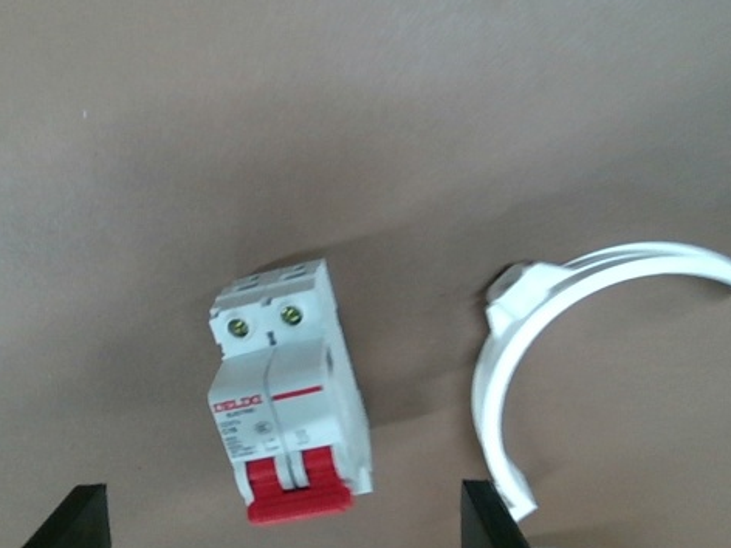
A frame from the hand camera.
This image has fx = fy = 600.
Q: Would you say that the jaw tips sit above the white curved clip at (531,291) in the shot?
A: no
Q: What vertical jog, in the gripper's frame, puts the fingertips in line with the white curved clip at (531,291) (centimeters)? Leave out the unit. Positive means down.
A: -4.8
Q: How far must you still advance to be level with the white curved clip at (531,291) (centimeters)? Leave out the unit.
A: 5.2
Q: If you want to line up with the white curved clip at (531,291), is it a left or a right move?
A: right
